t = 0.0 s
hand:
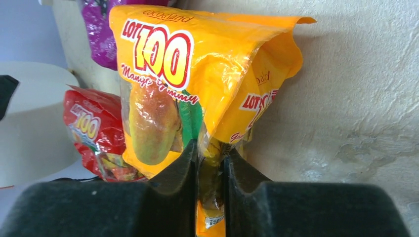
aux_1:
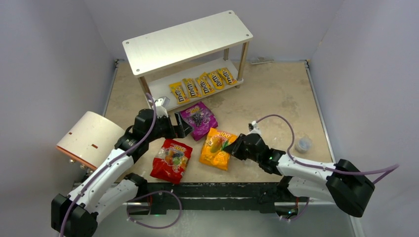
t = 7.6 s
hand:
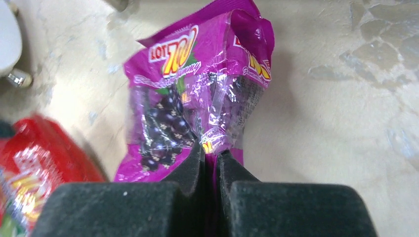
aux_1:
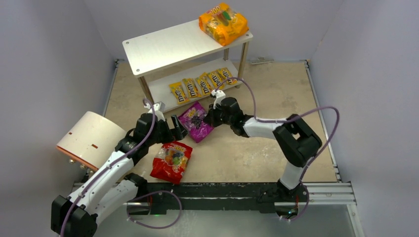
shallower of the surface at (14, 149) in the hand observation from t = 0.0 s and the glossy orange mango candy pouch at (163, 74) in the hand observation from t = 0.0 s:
the glossy orange mango candy pouch at (163, 74) in the hand observation from t = 0.0 s
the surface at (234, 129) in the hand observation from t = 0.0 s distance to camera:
10 cm
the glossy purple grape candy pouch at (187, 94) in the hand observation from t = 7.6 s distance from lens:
14 cm
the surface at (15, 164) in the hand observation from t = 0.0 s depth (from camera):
40 cm
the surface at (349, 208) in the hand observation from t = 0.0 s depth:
3 cm
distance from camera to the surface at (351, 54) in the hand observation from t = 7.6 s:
17 cm
